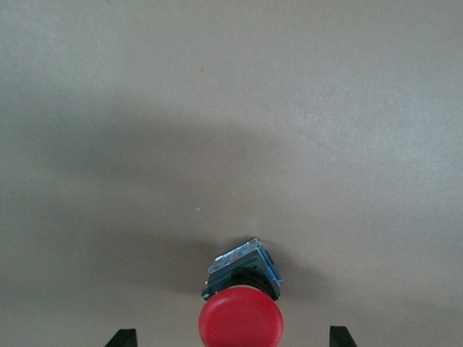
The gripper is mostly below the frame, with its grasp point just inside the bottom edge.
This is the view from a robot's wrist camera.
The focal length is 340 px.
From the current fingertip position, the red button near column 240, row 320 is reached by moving 0.004 metres right, 0.014 metres up and 0.014 metres back.
